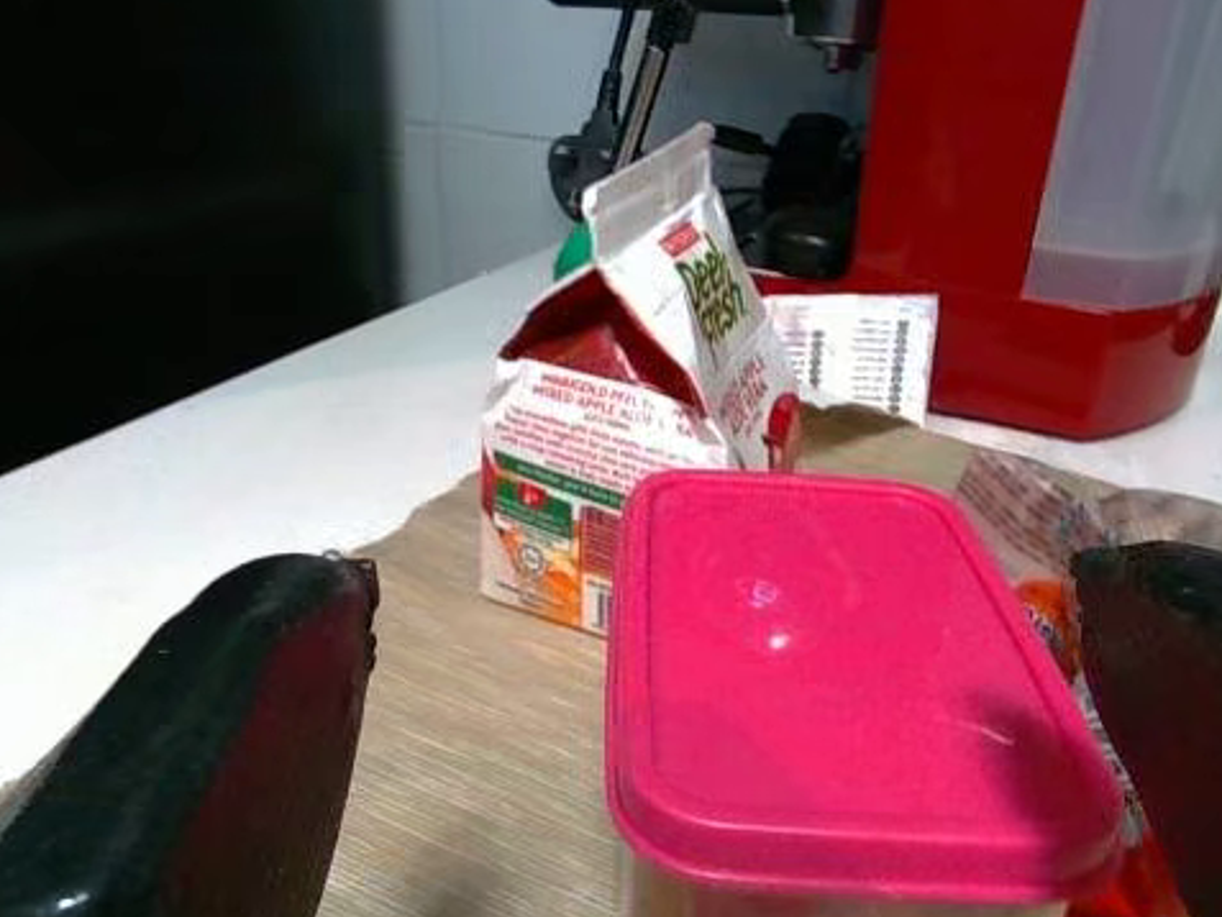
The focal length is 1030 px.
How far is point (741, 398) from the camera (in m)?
0.246
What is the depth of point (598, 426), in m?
0.230
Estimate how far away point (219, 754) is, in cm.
6.3
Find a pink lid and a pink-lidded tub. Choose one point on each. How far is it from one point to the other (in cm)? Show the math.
Pink lid: at (841, 715), depth ≈ 13.4 cm
Pink-lidded tub: at (864, 792), depth ≈ 12.2 cm
Offset across the image ≈ 0.6 cm
Depth offset = 13.4 - 12.2 = 1.2 cm
Distance = sqrt(offset across the image^2 + depth offset^2) = sqrt(0.6^2 + 1.2^2) = 1.3 cm
